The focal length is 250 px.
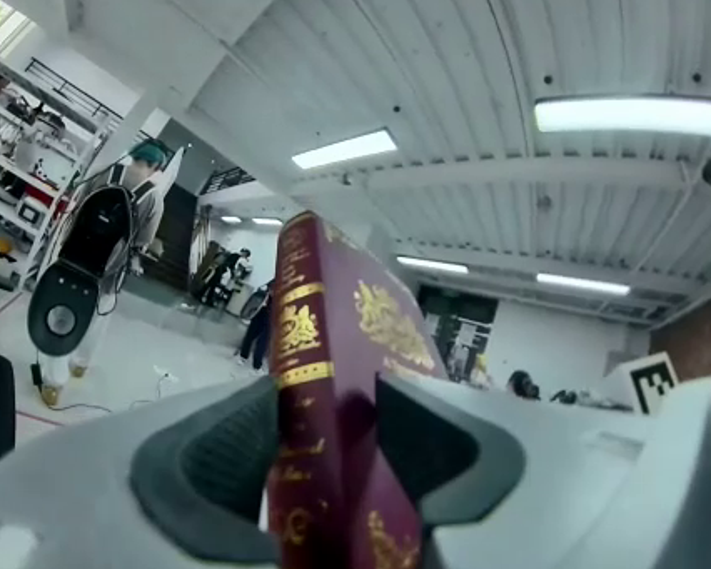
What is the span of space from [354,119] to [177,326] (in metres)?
3.37

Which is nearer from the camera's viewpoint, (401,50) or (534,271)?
(401,50)

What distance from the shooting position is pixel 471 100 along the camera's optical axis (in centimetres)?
149.5

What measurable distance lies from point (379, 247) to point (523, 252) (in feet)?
7.44

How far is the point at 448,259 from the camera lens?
13.300 feet

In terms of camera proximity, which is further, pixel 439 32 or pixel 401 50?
pixel 401 50

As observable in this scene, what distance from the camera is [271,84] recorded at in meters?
1.82

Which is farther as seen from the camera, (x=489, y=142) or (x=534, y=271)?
(x=534, y=271)

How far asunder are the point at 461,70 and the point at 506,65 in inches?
11.77

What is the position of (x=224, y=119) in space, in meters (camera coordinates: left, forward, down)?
(1.640, 2.521, -2.104)

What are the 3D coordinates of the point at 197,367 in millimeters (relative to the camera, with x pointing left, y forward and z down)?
(1627, 2317, 930)

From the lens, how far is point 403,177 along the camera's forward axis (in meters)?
2.50

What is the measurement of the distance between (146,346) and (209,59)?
2902 mm

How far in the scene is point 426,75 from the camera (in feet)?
4.63

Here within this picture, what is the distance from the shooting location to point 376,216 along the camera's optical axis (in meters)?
3.92

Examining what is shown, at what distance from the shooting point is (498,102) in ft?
4.65

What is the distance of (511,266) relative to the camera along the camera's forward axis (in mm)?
3460

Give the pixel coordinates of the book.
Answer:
[349,329]
